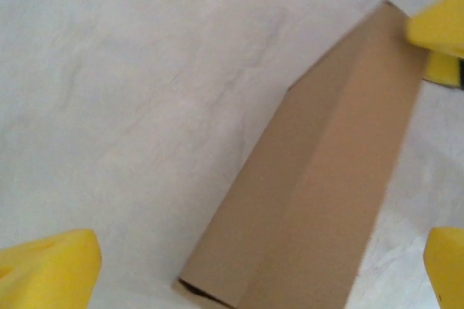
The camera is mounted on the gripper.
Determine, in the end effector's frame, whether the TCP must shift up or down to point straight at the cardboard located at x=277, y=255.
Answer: Down
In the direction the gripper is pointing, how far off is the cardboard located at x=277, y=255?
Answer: Roughly 1 inch
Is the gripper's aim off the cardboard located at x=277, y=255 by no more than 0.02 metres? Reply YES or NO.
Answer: NO
